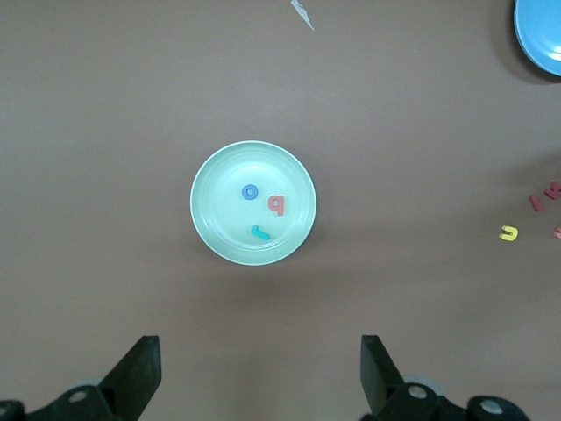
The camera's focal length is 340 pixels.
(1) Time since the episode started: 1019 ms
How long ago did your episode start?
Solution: Your episode started 1019 ms ago.
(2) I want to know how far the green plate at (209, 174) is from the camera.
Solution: About 53.4 centimeters.
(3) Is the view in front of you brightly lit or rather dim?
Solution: It is rather dim, with soft shadows on the surface.
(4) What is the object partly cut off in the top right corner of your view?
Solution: It is a blue plate, only partly in view.
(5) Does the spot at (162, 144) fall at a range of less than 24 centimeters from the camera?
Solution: No.
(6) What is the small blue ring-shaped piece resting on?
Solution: The mint green plate
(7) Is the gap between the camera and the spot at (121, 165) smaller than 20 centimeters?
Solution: No.
